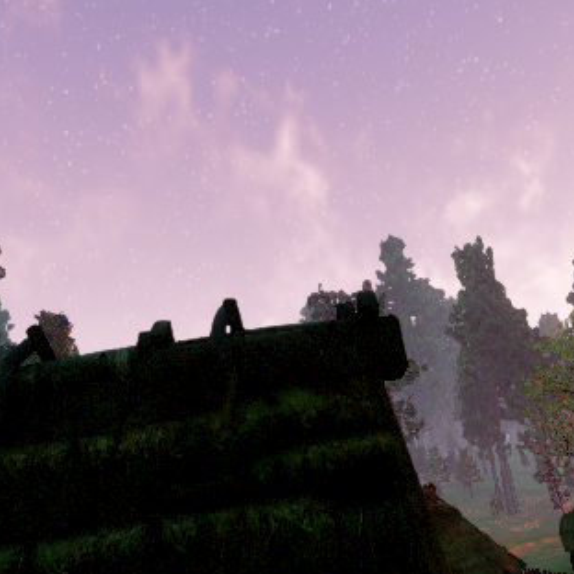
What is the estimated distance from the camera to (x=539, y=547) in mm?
49607

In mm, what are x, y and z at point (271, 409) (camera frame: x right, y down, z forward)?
(-109, 973, 4564)

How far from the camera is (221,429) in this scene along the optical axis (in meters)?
4.40

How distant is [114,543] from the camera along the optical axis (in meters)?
3.46

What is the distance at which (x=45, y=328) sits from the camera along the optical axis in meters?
73.9

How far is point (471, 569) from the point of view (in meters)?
24.5

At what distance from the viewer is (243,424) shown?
444cm

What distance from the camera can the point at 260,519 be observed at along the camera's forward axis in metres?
3.44

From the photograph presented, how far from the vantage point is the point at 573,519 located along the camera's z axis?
80.4ft

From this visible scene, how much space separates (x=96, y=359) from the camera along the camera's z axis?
5585 mm
